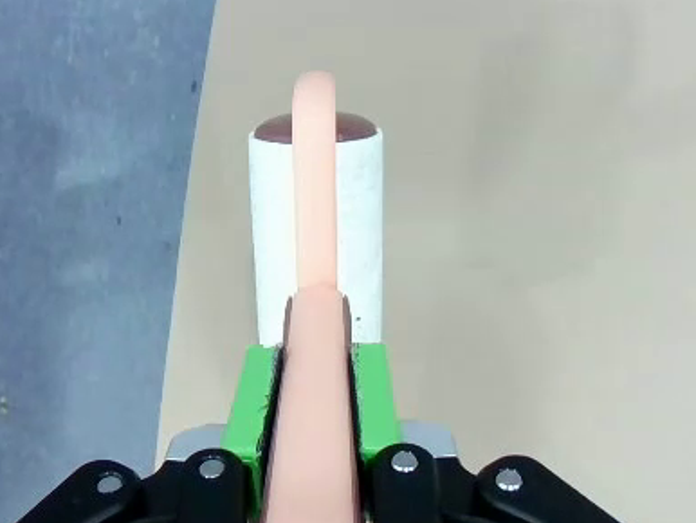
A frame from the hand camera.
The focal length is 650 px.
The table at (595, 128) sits 31.7cm from the camera.
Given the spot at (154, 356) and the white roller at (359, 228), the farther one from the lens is the spot at (154, 356).
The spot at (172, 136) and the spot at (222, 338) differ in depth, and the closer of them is the spot at (222, 338).
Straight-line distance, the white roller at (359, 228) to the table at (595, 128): 18.1cm.
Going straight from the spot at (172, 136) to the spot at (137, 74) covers 14.1cm.
